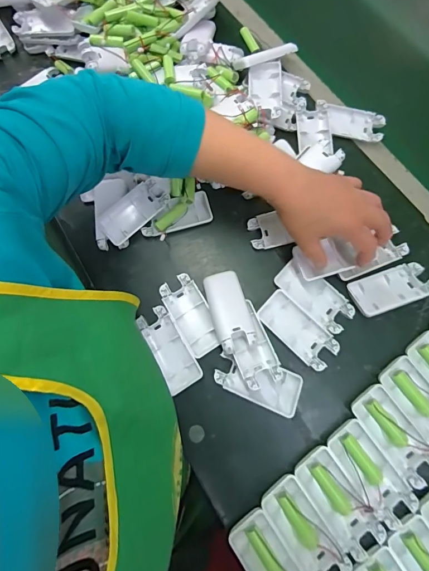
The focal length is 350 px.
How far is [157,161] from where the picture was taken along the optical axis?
33.7cm

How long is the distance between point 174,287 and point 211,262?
2.27 inches

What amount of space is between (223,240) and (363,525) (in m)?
0.334

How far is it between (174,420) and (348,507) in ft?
0.702

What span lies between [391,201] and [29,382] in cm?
47.0

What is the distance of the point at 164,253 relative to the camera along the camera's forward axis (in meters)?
0.469

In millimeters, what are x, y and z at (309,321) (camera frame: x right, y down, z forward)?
(113, 33, 455)

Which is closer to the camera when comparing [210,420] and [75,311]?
[75,311]

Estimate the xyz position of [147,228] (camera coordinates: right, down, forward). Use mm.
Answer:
(-91, -82, 456)

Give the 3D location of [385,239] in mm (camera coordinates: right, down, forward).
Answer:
(195, -62, 415)

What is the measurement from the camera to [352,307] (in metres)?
0.451

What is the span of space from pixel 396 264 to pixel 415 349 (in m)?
0.099

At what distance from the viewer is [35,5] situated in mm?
459

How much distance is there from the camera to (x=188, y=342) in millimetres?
441

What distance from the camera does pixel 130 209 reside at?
1.473 feet

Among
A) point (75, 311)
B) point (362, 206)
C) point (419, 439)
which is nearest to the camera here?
point (75, 311)

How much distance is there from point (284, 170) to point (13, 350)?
0.275 metres

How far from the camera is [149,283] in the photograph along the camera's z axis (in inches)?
18.21

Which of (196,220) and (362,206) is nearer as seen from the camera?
(362,206)

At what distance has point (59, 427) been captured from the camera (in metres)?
0.269

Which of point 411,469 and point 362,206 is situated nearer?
point 362,206

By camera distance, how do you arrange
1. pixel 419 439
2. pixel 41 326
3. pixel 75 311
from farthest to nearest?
1. pixel 419 439
2. pixel 75 311
3. pixel 41 326

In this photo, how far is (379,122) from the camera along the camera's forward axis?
474 millimetres
